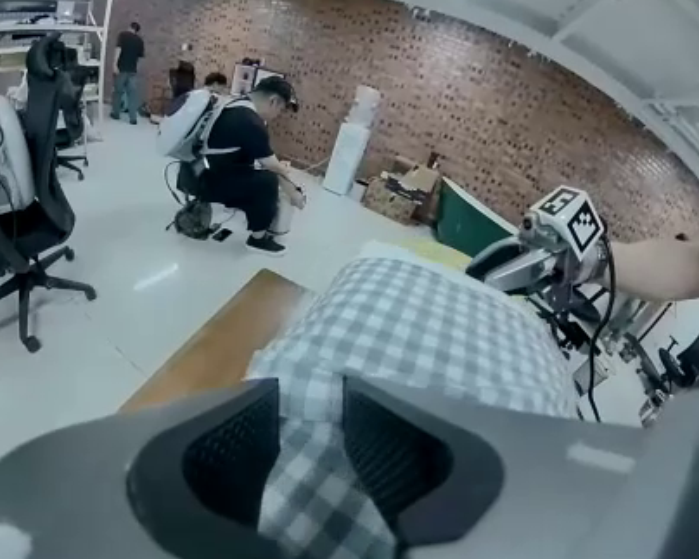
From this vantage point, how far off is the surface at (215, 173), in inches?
48.6 inches

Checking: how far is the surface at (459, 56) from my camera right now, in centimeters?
232.6 centimeters

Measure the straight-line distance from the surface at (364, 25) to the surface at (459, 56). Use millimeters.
1171 millimeters

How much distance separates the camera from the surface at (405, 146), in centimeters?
293.8 centimeters

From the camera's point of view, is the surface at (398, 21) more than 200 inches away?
no

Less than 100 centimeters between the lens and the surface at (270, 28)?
no

